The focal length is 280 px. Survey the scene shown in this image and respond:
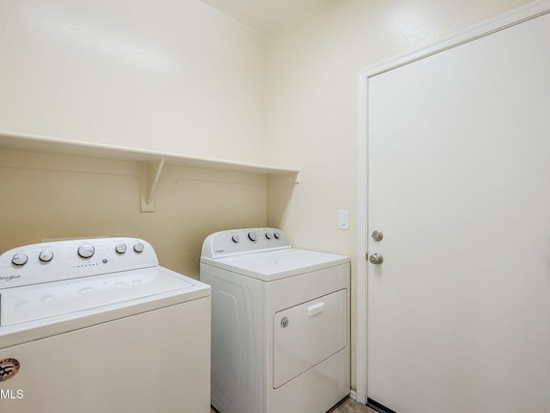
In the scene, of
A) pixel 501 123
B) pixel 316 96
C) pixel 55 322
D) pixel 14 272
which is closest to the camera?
pixel 55 322

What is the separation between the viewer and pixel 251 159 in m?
2.31

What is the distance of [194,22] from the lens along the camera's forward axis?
193cm

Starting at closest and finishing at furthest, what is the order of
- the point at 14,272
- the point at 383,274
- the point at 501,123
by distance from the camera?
the point at 14,272 < the point at 501,123 < the point at 383,274

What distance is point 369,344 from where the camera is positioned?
1722 mm

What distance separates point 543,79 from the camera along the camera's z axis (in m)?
1.20

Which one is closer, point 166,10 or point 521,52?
point 521,52

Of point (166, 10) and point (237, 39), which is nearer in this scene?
point (166, 10)

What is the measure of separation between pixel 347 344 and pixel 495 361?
0.73m

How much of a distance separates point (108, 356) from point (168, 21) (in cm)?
191

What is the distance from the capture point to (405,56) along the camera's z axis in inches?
62.1

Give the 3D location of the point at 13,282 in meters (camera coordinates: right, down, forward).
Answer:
(-1.04, 0.30, 1.08)

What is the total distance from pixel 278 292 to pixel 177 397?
58cm

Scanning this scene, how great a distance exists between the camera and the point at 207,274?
1.71m

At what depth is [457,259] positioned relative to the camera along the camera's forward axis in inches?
56.0

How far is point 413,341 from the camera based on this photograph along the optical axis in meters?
1.56

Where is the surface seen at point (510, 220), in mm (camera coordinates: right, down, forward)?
(1025, 59, 1281)

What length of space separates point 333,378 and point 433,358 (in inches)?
21.6

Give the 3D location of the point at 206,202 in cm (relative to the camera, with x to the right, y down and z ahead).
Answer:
(-49, -3, 199)

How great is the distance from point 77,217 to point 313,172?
147 centimetres

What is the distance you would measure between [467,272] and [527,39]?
1.04m

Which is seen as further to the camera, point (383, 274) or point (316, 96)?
point (316, 96)

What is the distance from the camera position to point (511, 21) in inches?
49.8
